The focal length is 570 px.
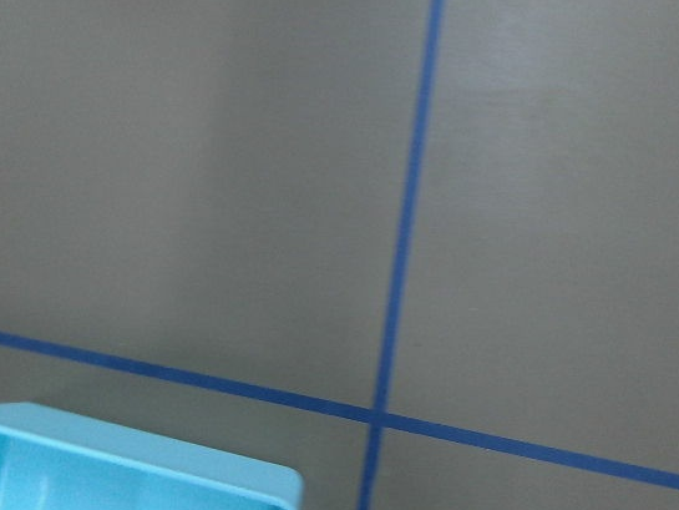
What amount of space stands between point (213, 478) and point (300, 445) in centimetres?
9.8

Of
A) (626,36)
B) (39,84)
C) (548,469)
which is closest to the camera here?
(548,469)

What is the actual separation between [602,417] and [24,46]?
53.4 cm

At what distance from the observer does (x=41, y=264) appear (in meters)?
0.448

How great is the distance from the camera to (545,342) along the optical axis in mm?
413

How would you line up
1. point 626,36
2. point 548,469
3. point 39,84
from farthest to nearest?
1. point 39,84
2. point 626,36
3. point 548,469

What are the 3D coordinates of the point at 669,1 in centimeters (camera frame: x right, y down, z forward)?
(24.7, -18.9, 43.2)

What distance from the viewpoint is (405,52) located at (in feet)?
1.455

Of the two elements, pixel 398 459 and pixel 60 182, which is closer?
pixel 398 459

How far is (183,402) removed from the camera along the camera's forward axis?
429mm

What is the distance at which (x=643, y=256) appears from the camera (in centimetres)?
41.5

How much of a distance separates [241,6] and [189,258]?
206 millimetres

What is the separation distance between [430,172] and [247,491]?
25.4 cm

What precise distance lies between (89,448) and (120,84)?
284 mm

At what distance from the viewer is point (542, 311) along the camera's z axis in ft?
1.362

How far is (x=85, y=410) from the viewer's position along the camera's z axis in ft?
1.425

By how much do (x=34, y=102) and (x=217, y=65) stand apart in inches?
6.13

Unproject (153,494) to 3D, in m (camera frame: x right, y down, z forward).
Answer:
(-0.137, 0.176, 0.421)

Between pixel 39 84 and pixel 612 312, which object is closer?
pixel 612 312

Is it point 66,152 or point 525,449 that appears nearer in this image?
point 525,449

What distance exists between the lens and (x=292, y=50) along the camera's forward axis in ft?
1.478

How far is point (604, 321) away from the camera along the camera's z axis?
412mm

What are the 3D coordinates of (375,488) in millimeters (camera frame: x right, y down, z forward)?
(26, 166, 411)
